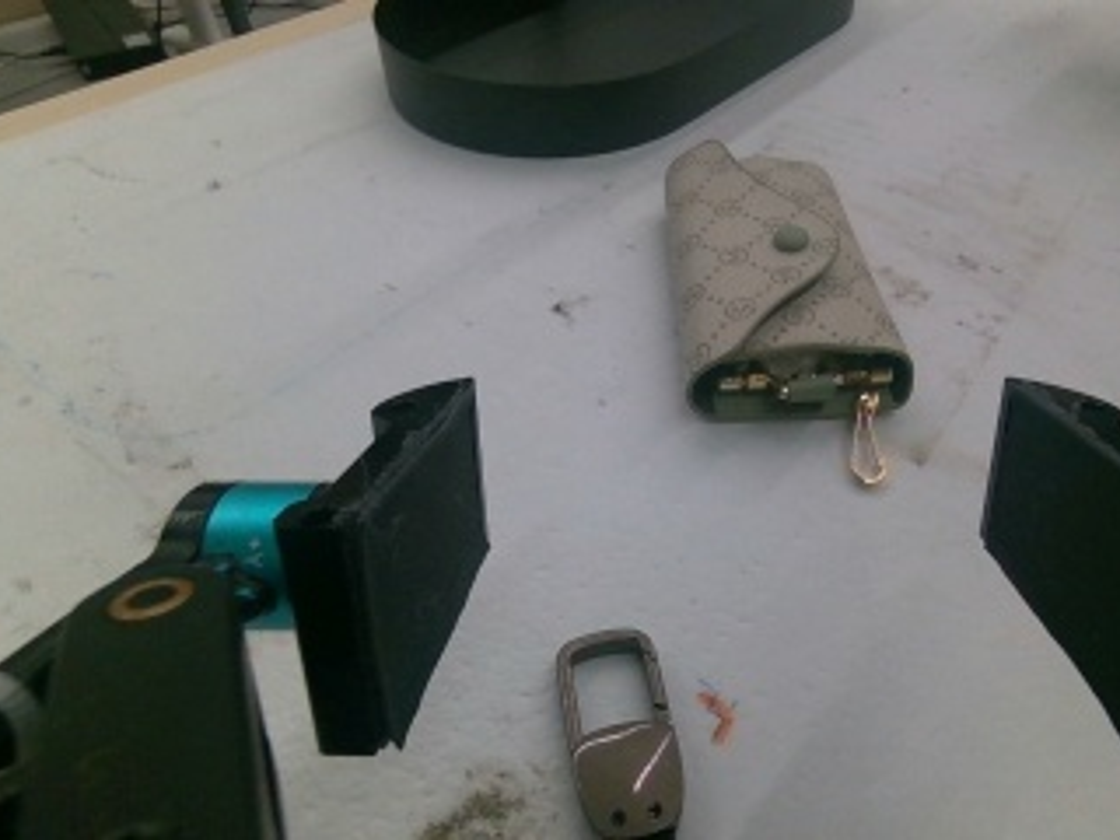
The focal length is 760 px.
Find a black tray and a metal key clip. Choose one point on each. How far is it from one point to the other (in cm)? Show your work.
Black tray: at (589, 61), depth ≈ 37.2 cm
Metal key clip: at (624, 757), depth ≈ 14.8 cm
Difference in the image plane ≈ 24.4 cm
Depth difference = 37.2 − 14.8 = 22.4 cm
Distance = √(difference in the image plane² + depth difference²) = √(24.4² + 22.4²) = 33.1 cm
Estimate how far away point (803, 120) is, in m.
0.341
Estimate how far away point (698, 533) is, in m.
0.189
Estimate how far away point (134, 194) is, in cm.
28.2
